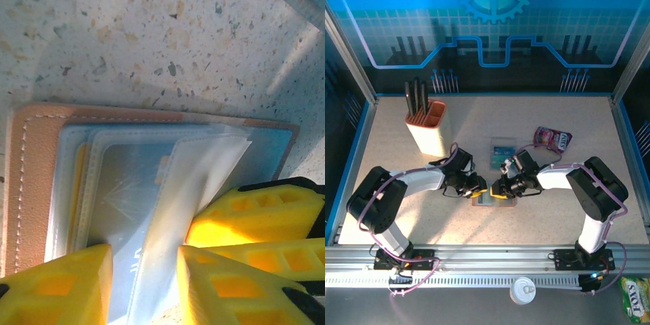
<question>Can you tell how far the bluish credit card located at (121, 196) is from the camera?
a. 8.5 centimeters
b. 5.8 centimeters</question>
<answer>a</answer>
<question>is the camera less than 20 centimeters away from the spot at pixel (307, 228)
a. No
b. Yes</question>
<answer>b</answer>
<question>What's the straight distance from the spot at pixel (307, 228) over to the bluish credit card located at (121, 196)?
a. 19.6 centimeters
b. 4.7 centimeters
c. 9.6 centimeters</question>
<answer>c</answer>
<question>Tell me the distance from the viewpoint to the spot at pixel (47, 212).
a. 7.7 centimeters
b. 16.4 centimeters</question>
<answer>a</answer>
